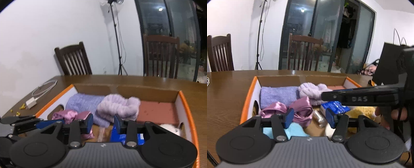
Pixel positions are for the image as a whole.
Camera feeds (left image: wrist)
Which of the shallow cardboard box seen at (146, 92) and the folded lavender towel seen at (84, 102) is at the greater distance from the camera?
The folded lavender towel

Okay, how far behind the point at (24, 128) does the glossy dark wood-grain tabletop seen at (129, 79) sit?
31.3 centimeters

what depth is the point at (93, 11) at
104.9 centimeters

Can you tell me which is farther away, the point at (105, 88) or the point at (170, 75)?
The point at (170, 75)

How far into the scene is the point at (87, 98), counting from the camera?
28.2 centimeters

